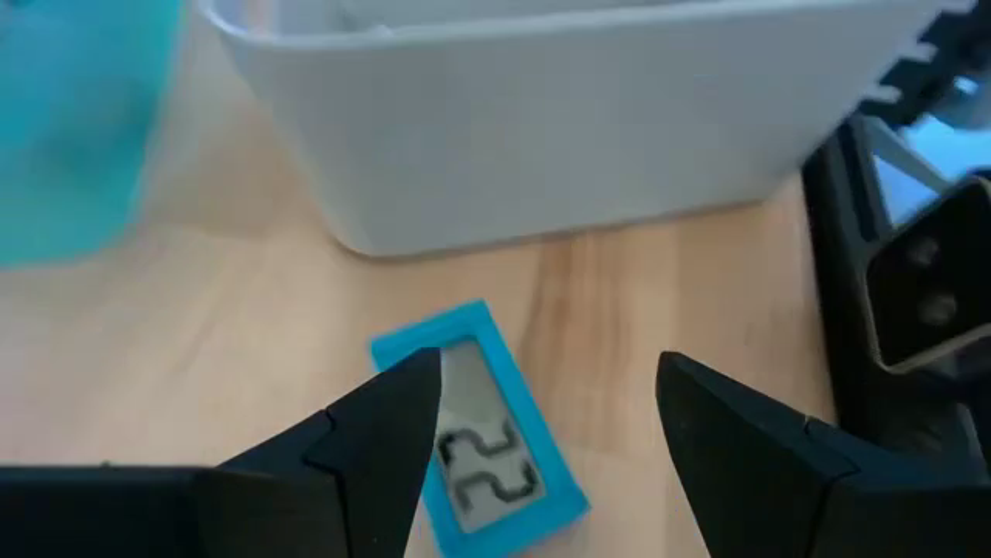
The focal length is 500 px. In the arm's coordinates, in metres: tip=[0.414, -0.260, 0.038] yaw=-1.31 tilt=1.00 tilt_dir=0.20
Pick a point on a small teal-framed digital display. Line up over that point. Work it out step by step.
Small teal-framed digital display: pixel (482, 454)
Spot straight below the gripper: (531, 413)
Gap right in the image ~ -0.012 m
Gap up in the image ~ -0.010 m
Image right, in the arm's axes = (cos(yaw), sin(yaw)) = (cos(-1.31), sin(-1.31)) = (0.258, -0.966)
Image up, in the arm's axes = (-sin(yaw), cos(yaw)) = (0.966, 0.258)
Move = gap right * image right + gap up * image up = -0.012 * (0.258, -0.966) + (-0.010) * (0.966, 0.258) = (-0.013, 0.009) m
New position = tip + move = (0.414, -0.260) + (-0.013, 0.009) = (0.401, -0.251) m
Length of the move = sqrt((-0.013)**2 + 0.009**2) = 0.016 m
Lined up already (within 0.02 m)? 0.016 < 0.02, so yes
